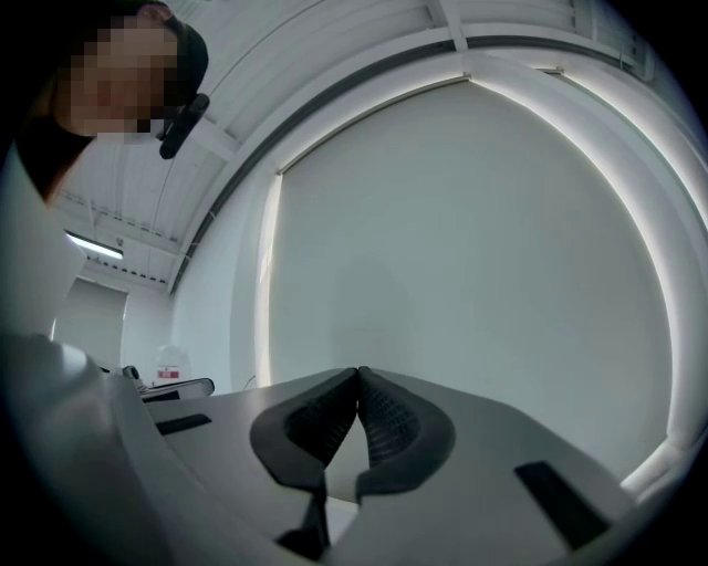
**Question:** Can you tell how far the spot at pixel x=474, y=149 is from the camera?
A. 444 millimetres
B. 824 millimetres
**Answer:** A. 444 millimetres

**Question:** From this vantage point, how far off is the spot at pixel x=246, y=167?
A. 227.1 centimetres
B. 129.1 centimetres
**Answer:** B. 129.1 centimetres

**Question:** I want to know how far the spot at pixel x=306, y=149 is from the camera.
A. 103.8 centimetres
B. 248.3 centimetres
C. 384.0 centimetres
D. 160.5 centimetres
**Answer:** A. 103.8 centimetres

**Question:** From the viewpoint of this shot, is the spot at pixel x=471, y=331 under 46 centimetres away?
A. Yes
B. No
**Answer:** A. Yes

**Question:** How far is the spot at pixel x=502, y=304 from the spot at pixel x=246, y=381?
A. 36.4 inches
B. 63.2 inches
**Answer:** A. 36.4 inches

